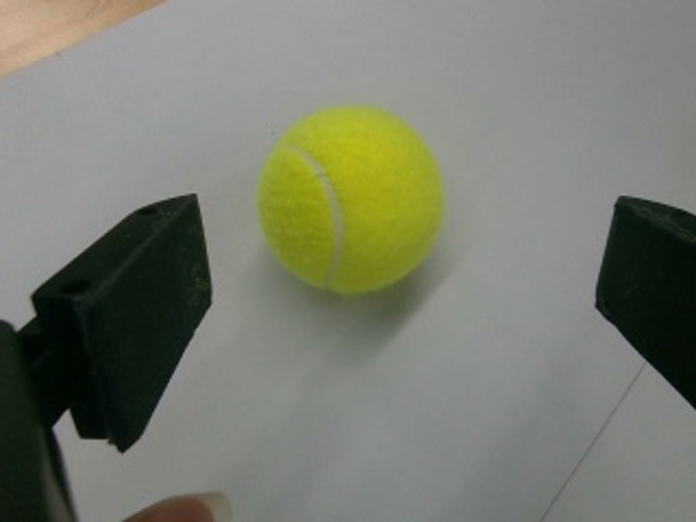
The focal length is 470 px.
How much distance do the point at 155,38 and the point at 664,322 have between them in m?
0.262

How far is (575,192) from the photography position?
0.722 feet

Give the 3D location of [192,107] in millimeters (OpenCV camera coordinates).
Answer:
(-74, -73, 228)

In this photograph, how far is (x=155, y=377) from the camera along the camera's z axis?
0.082 meters

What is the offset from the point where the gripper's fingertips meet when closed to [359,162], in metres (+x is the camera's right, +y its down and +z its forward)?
(-0.007, -0.025, 0.036)

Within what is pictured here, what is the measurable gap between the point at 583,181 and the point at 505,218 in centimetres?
5.0

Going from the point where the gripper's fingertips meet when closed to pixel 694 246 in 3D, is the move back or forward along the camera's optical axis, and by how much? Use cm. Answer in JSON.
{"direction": "back", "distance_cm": 3.5}

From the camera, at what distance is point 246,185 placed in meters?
0.210

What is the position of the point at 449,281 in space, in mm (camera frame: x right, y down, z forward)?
(42, 9, 194)

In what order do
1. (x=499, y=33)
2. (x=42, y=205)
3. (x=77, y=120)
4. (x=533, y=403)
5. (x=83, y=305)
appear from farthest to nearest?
(x=499, y=33)
(x=77, y=120)
(x=42, y=205)
(x=533, y=403)
(x=83, y=305)

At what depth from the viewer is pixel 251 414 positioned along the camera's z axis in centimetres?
16.7

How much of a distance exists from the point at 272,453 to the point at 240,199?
0.105 m

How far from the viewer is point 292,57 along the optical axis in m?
0.248

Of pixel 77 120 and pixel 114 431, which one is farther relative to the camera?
pixel 77 120

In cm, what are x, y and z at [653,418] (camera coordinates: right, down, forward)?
(11.7, 6.1, 17.3)

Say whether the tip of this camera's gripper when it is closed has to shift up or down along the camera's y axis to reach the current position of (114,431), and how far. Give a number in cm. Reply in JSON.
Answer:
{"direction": "down", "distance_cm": 3.0}

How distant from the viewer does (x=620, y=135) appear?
0.785 feet

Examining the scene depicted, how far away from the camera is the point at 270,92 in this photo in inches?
9.29

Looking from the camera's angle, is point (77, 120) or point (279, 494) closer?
point (279, 494)

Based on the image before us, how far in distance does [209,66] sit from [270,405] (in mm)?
172

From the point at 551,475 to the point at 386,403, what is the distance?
0.208 ft

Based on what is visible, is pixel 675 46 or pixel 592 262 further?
pixel 675 46

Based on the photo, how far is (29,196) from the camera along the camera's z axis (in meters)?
0.201

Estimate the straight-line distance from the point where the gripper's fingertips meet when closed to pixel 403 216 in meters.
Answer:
0.042

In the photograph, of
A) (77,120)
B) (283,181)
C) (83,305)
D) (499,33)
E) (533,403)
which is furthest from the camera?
(499,33)

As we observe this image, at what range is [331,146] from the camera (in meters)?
0.145

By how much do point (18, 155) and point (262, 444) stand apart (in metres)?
0.163
